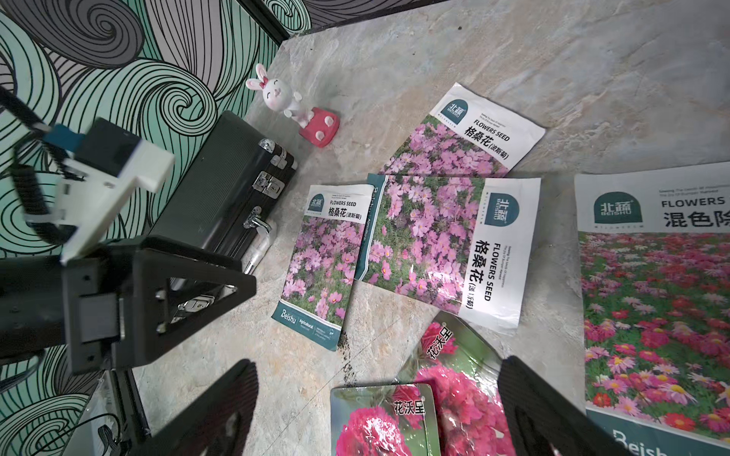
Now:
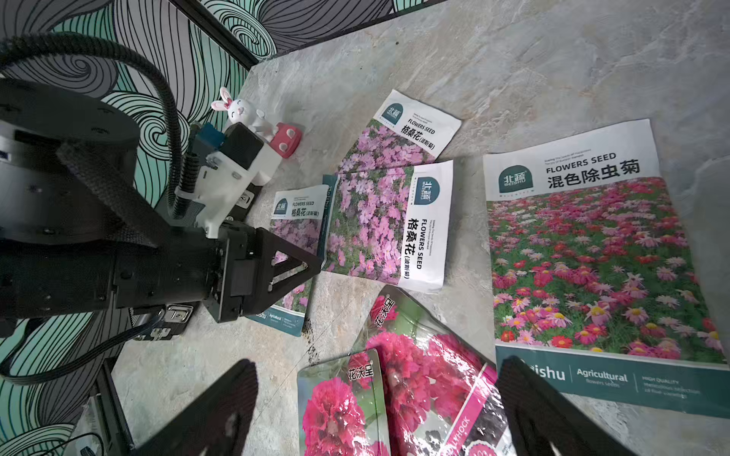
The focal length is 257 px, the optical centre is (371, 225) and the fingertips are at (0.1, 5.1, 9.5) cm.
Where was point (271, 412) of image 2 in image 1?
[299, 428]
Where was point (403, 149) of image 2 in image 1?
[468, 155]
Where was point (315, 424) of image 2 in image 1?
[351, 453]
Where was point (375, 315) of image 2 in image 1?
[428, 345]
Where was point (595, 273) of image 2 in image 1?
out of view
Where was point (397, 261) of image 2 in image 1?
[458, 287]
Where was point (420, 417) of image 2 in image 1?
out of view
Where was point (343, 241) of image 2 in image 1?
[389, 253]
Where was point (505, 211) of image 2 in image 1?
[601, 246]
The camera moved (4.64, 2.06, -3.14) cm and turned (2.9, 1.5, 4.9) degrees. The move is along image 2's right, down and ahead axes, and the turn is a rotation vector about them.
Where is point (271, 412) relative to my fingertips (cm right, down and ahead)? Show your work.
Same point in image 1: (299, 428)
Lens distortion: small
Without the rotation = (299, 428) rotated by (-2.9, -1.5, -4.9) degrees = (308, 458)
Disparity in y = 458 - 412 = 46 px
Pixels from centre = 458 - 225 = 233 px
Depth = (focal length * move down - pixels from centre * move ahead) / disparity = (257 * 2.06 - 233 * (-3.14)) / 46 = (529.42 - (-731.62)) / 46 = 1261.04 / 46 = 27.4 cm
Right of the camera ~ -10.8 cm
Down from the camera ~ 18.7 cm
Offset = (right, down, depth) - fingertips = (-10.8, 18.7, 27.4) - (0.1, 5.1, 9.5) = (-10.9, 13.6, 17.9) cm
If I closed now, would that point be between the fingertips? no
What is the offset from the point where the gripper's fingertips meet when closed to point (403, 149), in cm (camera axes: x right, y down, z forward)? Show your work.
Same point in image 1: (468, 155)
Lens distortion: small
Without the rotation = (468, 155) rotated by (-2.9, -1.5, -4.9) degrees = (454, 162)
Disparity in x = 454 - 403 = 51 px
Pixels from centre = 454 - 371 = 83 px
Depth = (focal length * move right - pixels from centre * move ahead) / disparity = (257 * 4.64 - 83 * (-3.14)) / 51 = (1192.48 - (-260.62)) / 51 = 1453.1 / 51 = 28.5 cm
Right of the camera ~ 3.6 cm
Down from the camera ~ -7.8 cm
Offset = (right, down, depth) - fingertips = (3.6, -7.8, 28.5) - (0.1, 5.1, 9.5) = (3.5, -12.9, 19.0) cm
If I closed now, would that point be between the fingertips? no
